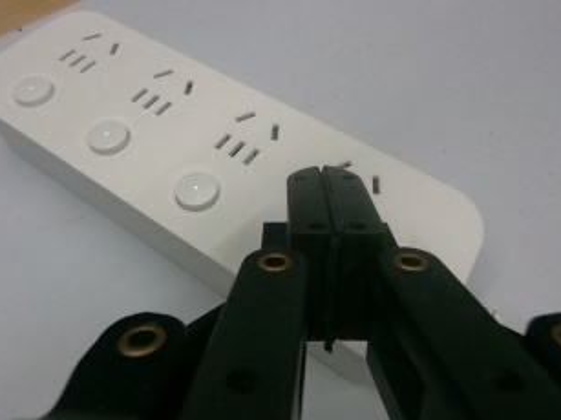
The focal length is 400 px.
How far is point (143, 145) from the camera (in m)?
0.146
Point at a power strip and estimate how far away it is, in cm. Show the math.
Position in the image: (172, 145)
Endpoints: (177, 262), (260, 93)
Size in pixels = sqrt((260 - 177)^2 + (262 - 93)^2) = 188 px
Physical size: about 7.3 cm
Distance from the camera = focal length * physical size / size in pixels = 400 * 7.3 / 188 = 15.5 cm
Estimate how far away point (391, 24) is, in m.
0.229
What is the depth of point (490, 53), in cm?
21.7
